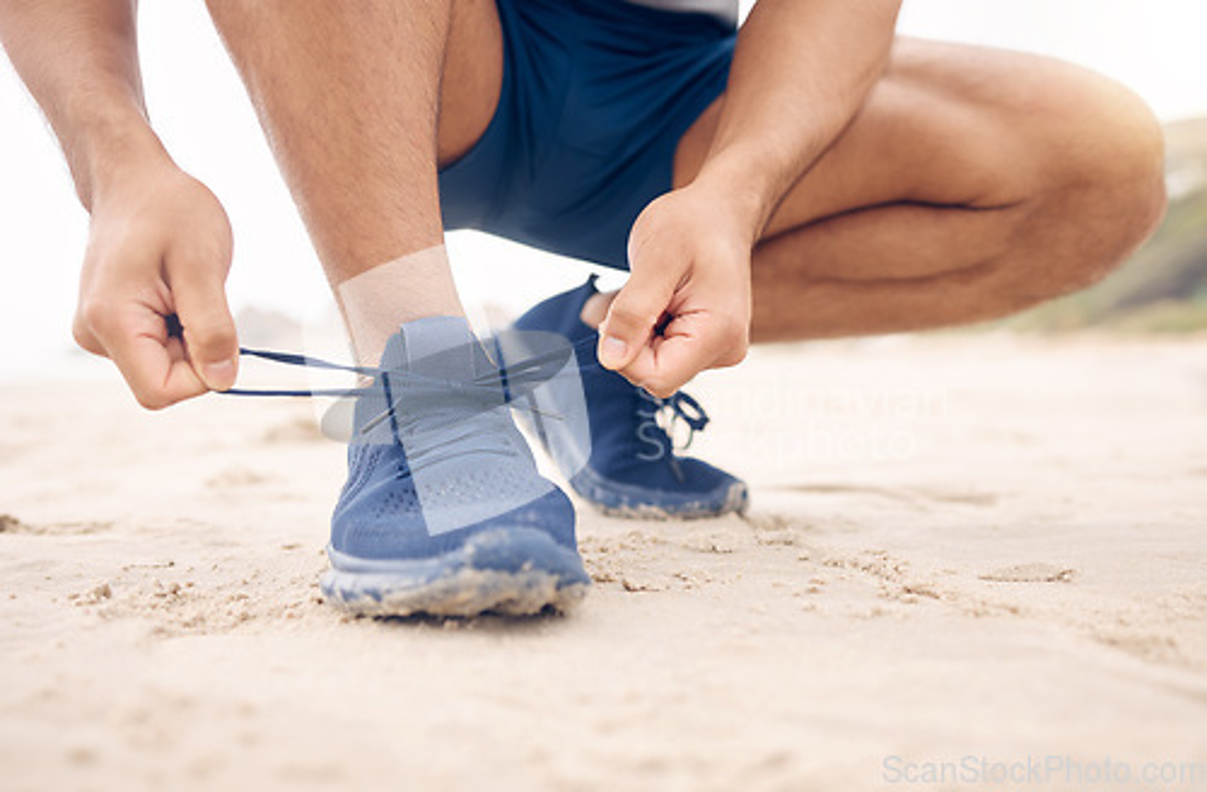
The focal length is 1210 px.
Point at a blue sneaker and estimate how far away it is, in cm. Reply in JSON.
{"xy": [447, 493], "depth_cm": 51.3}
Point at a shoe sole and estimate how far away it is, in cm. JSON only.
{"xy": [464, 580], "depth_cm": 47.2}
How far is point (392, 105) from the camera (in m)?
0.571
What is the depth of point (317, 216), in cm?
57.2
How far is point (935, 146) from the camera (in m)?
0.768
